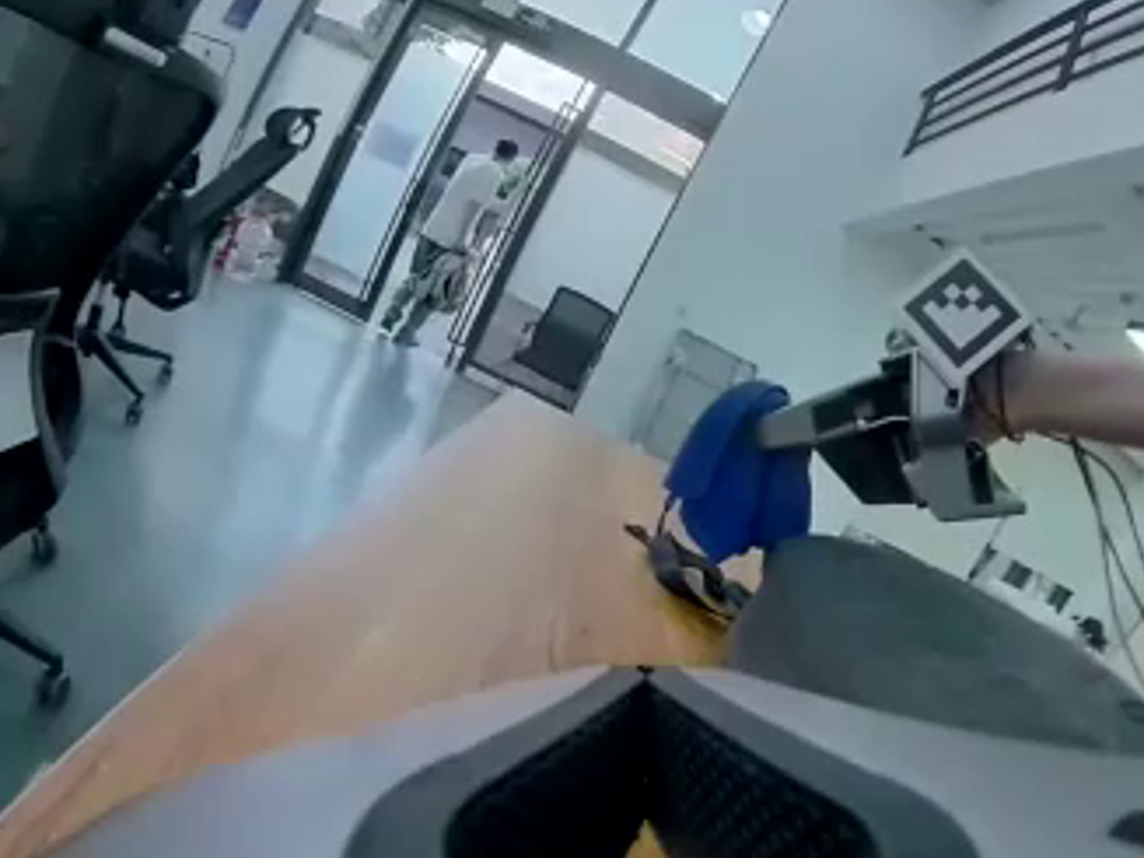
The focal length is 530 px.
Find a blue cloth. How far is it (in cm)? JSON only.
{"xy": [743, 495], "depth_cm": 37.3}
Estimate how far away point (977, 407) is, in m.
0.294
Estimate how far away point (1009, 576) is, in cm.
451.7
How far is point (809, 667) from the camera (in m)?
0.266
